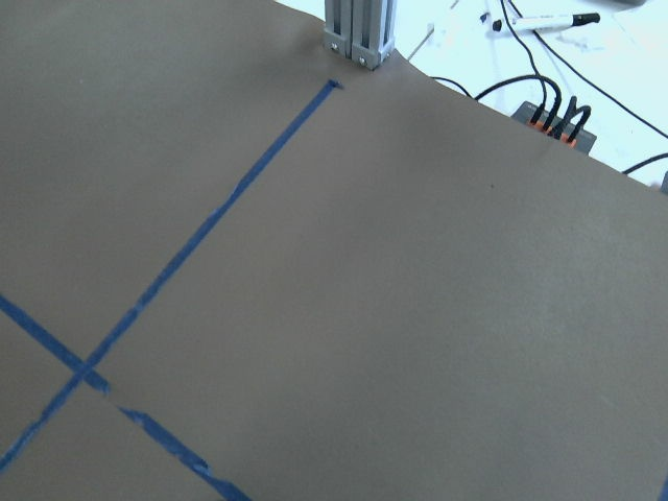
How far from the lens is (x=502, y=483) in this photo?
334 millimetres

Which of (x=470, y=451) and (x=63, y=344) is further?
(x=63, y=344)

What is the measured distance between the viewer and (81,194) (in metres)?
0.436

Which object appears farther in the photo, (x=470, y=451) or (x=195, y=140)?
(x=195, y=140)

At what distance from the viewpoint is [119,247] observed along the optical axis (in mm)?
413

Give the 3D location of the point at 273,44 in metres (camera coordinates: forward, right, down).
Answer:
(0.508, -0.065, -0.215)

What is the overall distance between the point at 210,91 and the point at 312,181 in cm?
14.9

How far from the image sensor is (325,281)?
39.8cm

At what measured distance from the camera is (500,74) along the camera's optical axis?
612 mm

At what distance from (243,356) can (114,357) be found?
0.329ft

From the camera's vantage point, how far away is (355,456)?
34.2 centimetres

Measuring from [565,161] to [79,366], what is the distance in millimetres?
446

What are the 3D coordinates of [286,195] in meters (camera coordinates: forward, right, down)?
(0.433, -0.044, -0.048)

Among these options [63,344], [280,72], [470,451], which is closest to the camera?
[470,451]

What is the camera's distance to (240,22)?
0.522m

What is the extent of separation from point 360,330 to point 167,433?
0.527 ft

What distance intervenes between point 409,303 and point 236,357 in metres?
0.143

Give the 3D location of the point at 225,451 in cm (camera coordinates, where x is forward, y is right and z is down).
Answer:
(34.4, -7.8, 14.5)

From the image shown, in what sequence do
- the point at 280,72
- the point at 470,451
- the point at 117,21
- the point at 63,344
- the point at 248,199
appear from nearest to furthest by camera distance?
the point at 470,451
the point at 63,344
the point at 248,199
the point at 280,72
the point at 117,21

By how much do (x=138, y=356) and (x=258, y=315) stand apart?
9.6 cm

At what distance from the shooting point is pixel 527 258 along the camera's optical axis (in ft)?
1.324

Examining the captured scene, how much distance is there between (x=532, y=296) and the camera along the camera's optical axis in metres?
0.390
